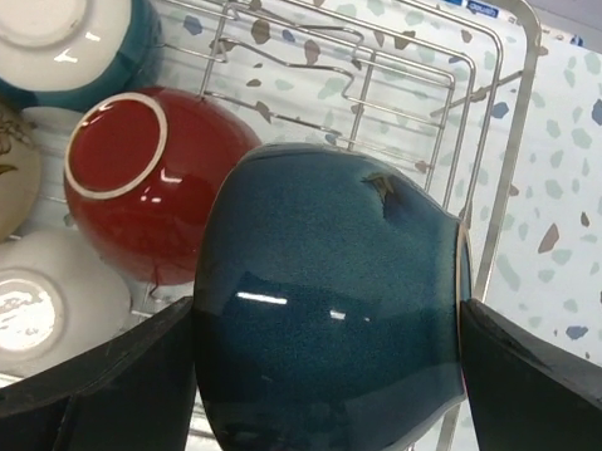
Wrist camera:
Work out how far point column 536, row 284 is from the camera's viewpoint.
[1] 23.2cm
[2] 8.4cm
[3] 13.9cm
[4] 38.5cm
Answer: 4
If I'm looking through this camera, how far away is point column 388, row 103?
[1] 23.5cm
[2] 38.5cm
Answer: 2
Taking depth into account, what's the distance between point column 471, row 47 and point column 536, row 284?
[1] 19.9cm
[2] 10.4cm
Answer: 1
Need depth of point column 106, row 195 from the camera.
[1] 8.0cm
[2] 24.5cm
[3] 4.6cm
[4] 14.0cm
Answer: 2
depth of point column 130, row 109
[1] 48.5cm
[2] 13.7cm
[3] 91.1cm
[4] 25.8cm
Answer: 4
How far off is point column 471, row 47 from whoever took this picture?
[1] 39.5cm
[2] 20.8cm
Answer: 1
